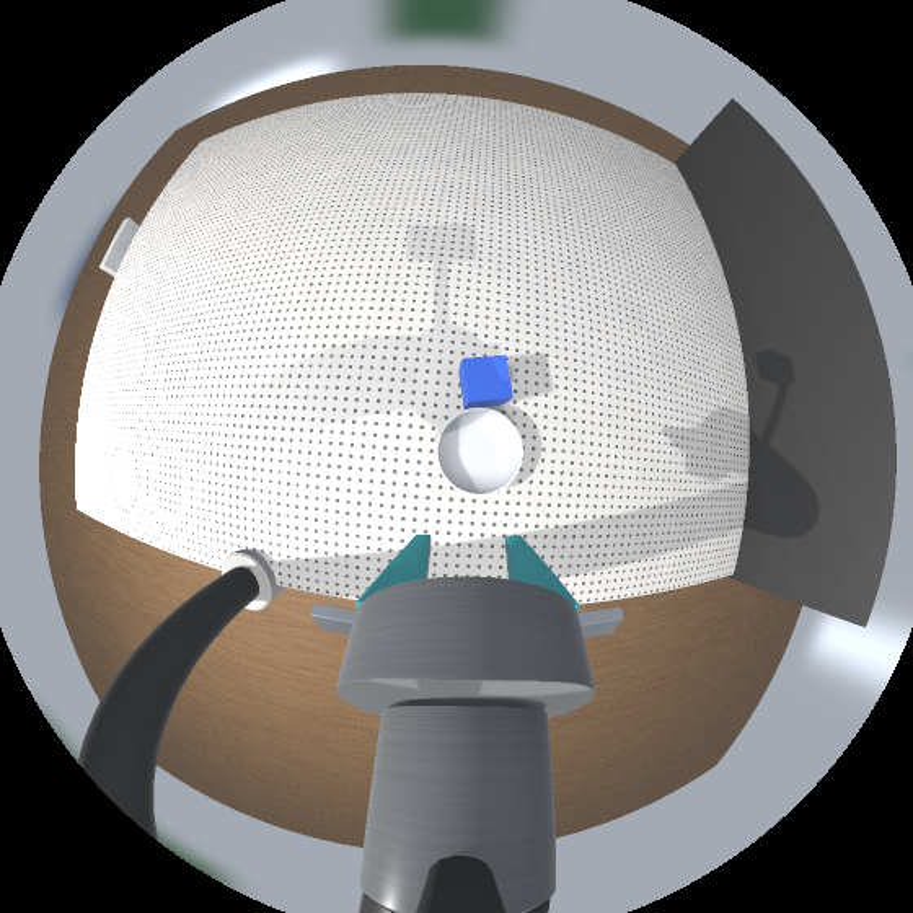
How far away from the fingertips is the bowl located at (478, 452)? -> 229 millimetres
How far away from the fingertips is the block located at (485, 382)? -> 217 millimetres
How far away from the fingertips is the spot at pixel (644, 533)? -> 383 millimetres
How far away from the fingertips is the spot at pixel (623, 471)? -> 339 millimetres
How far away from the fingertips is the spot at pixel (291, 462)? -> 304 millimetres
